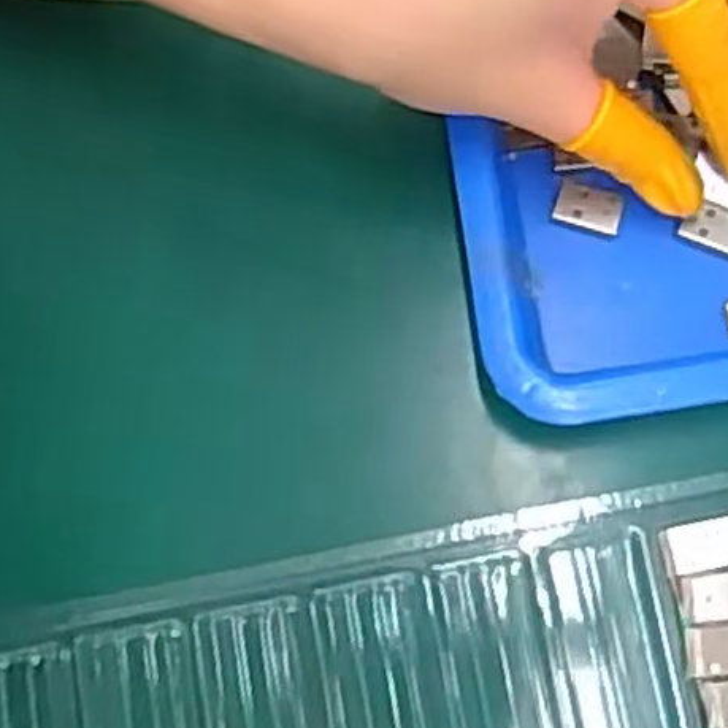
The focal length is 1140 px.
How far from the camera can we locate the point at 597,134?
26.7 cm

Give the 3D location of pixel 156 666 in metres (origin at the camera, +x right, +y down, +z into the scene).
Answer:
(-0.049, 0.073, 0.288)

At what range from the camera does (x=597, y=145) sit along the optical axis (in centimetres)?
27.0

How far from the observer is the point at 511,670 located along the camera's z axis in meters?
0.280

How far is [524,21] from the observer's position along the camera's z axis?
0.236 meters

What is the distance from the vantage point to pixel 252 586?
0.953ft

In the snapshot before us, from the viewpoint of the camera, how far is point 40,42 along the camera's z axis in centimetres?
34.1

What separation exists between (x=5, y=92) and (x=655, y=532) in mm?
216

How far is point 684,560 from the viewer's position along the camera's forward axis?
276 millimetres

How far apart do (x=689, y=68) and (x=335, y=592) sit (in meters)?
0.151

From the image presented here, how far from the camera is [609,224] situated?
29.6 centimetres

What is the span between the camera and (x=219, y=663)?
0.287 meters

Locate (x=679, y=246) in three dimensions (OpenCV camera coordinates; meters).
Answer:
(0.084, -0.031, 0.295)

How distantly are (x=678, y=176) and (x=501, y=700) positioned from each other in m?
0.137

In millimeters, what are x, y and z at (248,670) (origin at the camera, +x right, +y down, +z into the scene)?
(-27, 75, 287)

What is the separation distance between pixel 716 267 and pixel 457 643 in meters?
0.118
